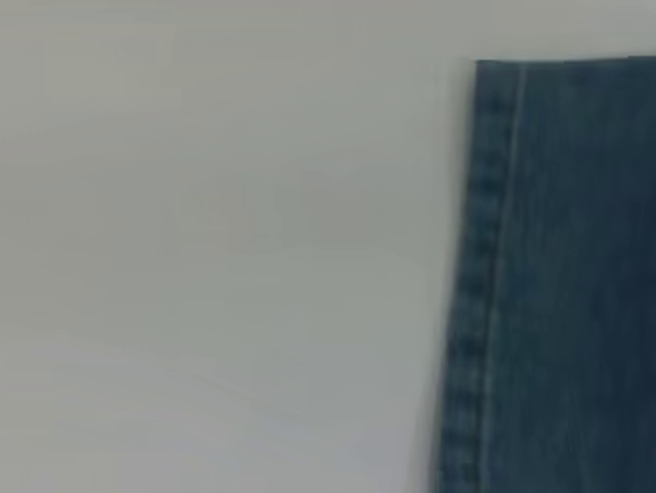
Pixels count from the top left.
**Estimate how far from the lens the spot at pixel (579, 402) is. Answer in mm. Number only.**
421

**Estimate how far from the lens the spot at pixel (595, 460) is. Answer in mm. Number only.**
411

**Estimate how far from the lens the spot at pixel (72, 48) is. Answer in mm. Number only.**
497

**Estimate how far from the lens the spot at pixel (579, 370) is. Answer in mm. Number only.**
427

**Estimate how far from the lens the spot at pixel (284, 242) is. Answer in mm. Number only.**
458

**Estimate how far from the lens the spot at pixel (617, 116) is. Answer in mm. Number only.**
470

